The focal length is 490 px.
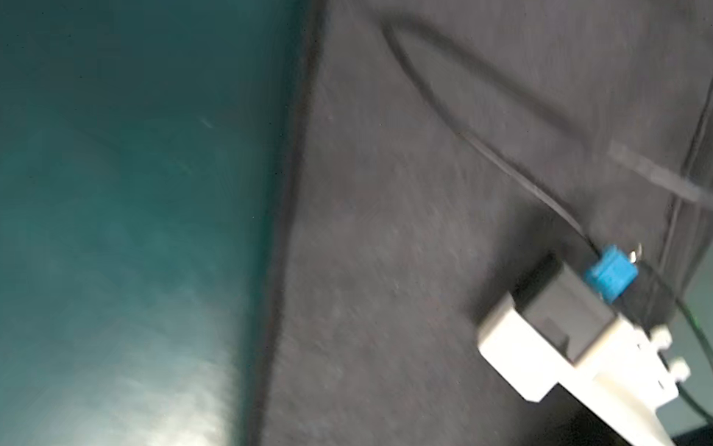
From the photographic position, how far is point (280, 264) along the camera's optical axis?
17.4cm

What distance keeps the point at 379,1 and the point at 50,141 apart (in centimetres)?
10.5

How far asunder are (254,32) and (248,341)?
94mm

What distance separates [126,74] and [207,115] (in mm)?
23

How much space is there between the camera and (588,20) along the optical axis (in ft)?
0.628

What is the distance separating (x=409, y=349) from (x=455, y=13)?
0.116 metres

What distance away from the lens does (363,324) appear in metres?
0.180

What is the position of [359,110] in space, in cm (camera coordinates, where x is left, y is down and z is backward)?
(-0.3, -3.6, -17.5)

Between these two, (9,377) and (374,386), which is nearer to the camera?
(9,377)

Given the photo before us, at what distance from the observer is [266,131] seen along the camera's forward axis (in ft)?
0.561

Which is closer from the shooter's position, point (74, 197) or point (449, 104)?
point (74, 197)

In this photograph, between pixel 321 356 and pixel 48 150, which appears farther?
pixel 321 356

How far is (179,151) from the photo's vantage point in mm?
165

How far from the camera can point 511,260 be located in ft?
0.633

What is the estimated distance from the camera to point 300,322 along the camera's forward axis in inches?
6.91

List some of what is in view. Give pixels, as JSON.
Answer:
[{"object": "thin black cable", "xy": [520, 177]}]

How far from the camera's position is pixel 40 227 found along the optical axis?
0.518 feet

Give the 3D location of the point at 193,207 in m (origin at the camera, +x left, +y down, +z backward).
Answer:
(0.049, -0.004, -0.168)
